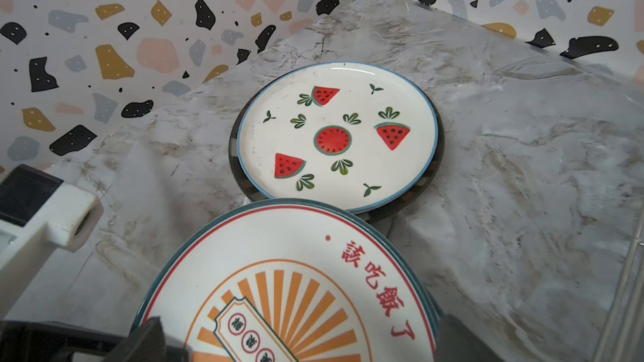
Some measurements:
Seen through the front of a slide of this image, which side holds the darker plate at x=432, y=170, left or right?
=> right
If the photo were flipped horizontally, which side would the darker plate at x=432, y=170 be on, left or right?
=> left
